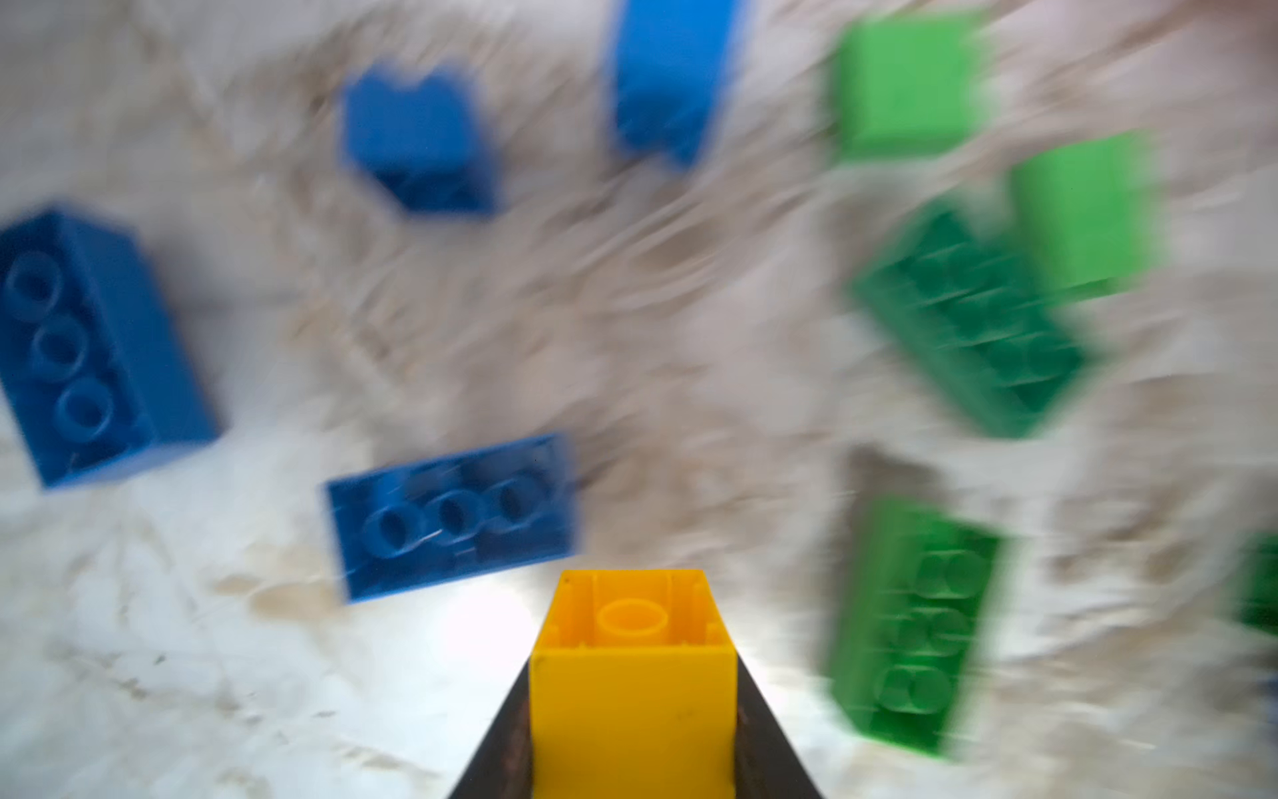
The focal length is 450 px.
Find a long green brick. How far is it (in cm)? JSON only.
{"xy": [925, 561], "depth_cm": 12.8}
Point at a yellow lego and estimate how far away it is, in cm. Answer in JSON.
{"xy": [632, 672], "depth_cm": 6.7}
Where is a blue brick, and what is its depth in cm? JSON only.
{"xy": [463, 514], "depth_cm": 12.3}
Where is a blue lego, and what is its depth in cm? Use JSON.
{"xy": [104, 395], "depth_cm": 11.5}
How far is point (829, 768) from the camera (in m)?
0.149
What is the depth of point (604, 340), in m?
0.143
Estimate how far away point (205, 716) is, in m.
0.140
